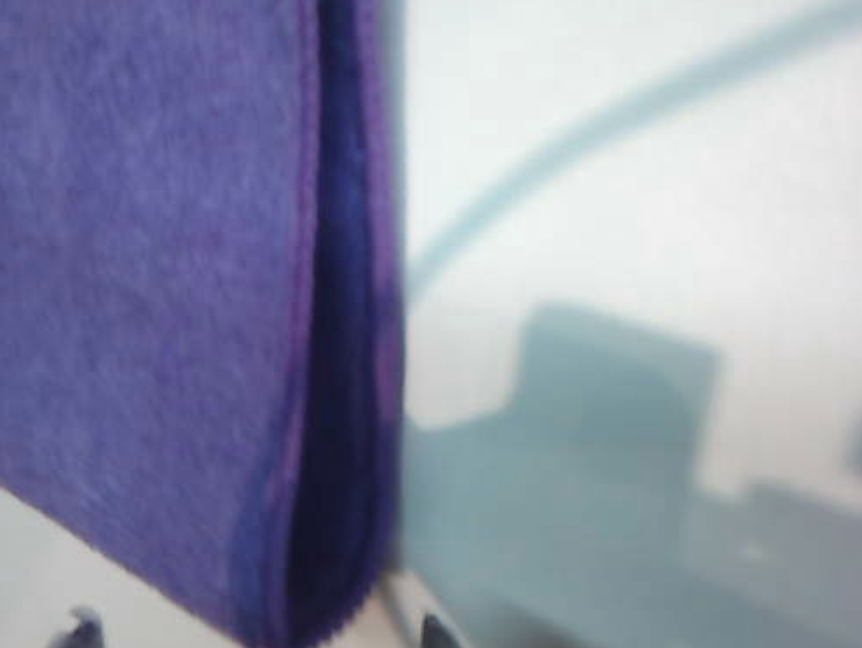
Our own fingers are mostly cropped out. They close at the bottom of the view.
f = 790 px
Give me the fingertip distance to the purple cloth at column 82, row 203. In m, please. 0.089
